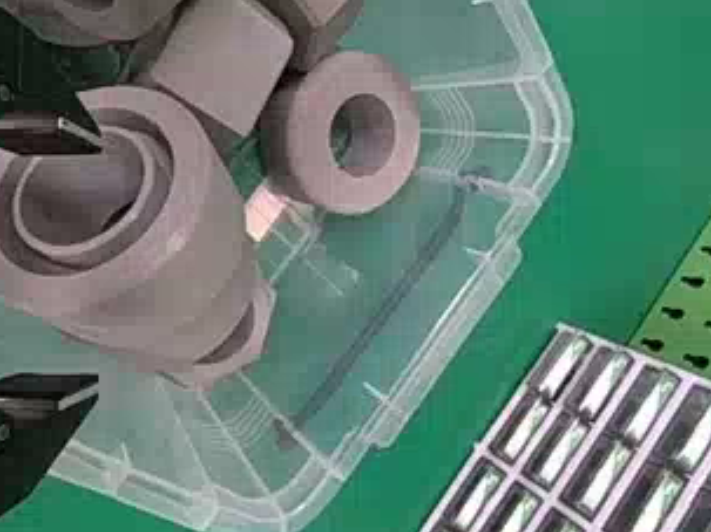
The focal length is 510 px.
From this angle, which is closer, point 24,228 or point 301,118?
point 24,228

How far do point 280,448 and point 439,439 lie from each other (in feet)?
0.938

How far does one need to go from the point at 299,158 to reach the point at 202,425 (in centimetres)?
16.2

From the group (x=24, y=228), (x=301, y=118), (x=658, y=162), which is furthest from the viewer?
(x=658, y=162)

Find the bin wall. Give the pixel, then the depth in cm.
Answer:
(510, 261), 28.9 cm

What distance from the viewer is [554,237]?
541 mm

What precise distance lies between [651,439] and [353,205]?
13.70 inches

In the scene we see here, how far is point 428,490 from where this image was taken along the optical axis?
0.528 m

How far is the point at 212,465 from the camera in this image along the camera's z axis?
0.244 meters

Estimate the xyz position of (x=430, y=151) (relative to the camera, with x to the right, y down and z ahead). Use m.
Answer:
(0.049, -0.076, 0.341)

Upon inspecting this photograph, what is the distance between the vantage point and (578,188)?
1.786 ft

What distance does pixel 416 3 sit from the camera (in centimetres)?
26.5

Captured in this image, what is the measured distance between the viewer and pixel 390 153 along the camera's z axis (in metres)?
0.328

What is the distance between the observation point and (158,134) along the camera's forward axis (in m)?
0.192

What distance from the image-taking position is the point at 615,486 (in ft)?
1.483

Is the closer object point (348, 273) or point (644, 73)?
point (348, 273)

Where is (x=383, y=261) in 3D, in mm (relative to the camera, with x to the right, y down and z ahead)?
(17, -3, 322)

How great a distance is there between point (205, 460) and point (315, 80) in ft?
0.689
